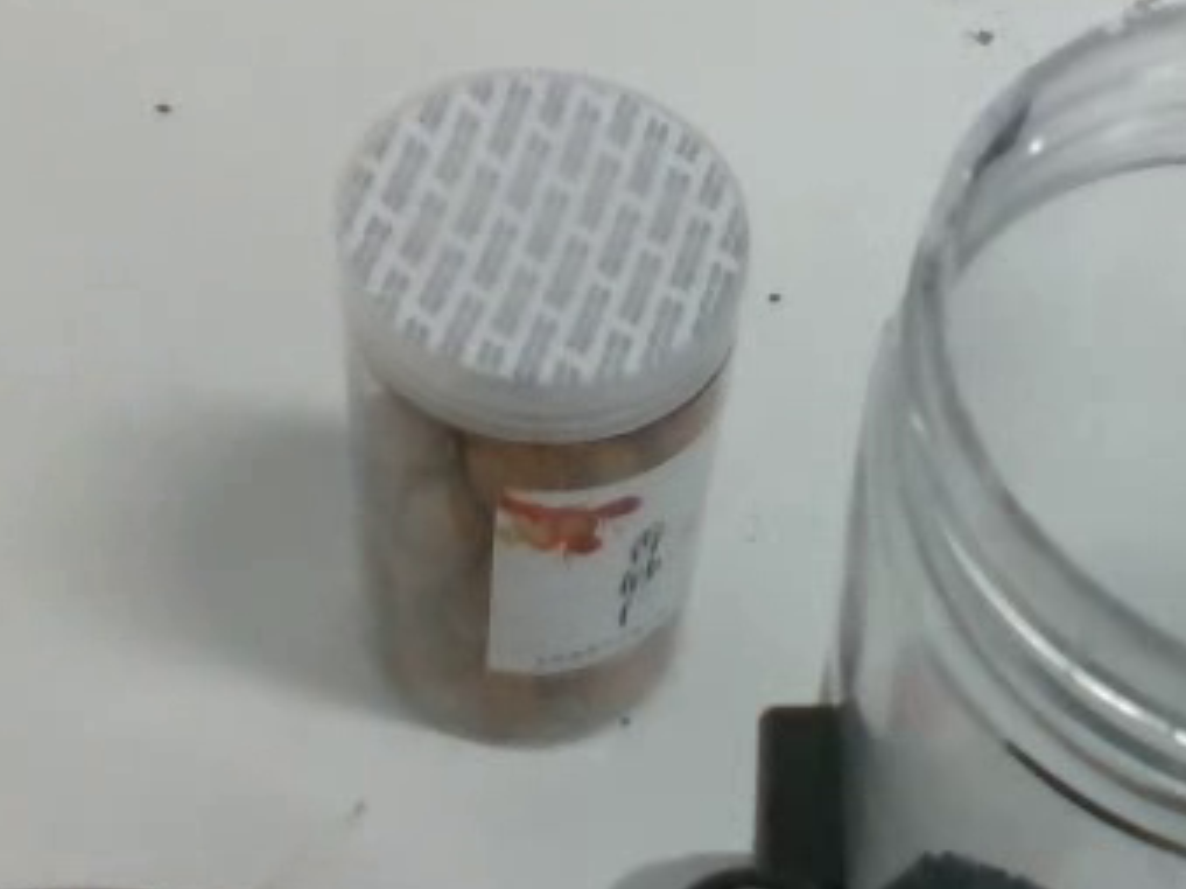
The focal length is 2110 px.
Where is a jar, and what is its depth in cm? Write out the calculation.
Pixel: (544, 236)
Opposite edges: (351, 406), (718, 406)
Size in the image = 718 − 351 = 367 px
Actual size ≈ 5.9 cm
Depth = focal length × actual size / size in the image = 2110 × 5.9 / 367 = 33.9 cm
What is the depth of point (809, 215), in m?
0.498
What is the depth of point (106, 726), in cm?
40.3
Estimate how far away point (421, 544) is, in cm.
36.2
